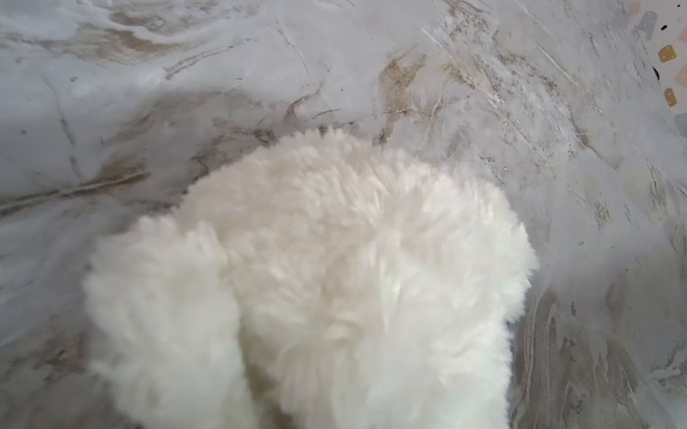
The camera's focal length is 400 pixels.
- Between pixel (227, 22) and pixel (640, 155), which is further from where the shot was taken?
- Pixel (640, 155) is the more distant one.
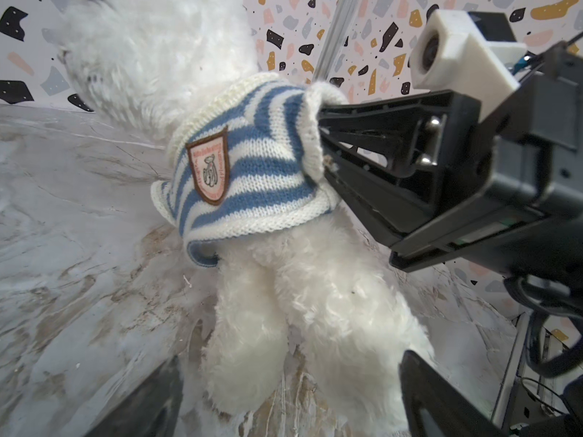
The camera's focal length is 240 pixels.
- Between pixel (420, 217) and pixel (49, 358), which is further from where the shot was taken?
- Pixel (49, 358) is the more distant one.
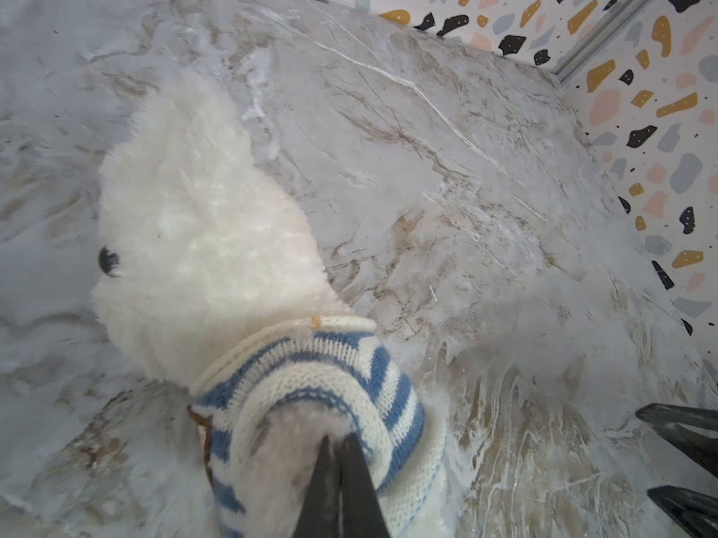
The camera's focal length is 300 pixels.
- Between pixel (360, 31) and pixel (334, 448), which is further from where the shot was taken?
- Pixel (360, 31) is the more distant one.
